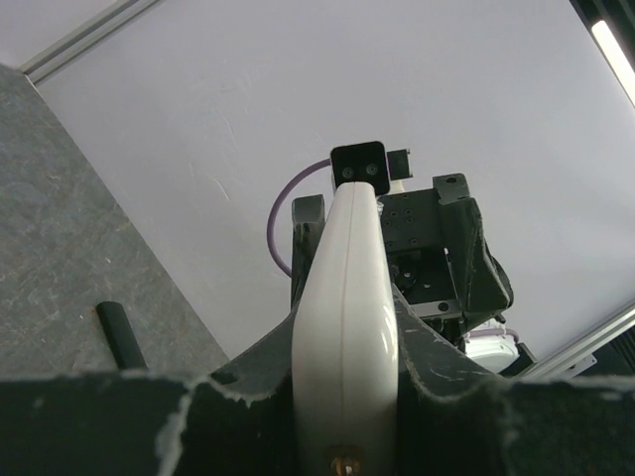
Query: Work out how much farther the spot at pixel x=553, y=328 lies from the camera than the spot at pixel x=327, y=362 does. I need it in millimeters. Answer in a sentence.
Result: The gap is 757 mm.
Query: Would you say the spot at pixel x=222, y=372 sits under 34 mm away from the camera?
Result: No.
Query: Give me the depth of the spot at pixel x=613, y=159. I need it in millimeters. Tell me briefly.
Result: Somewhere near 791 mm.
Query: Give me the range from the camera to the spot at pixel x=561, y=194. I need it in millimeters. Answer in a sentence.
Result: That's 801 mm.
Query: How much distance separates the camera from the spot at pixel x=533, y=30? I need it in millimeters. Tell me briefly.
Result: About 779 mm from the camera.
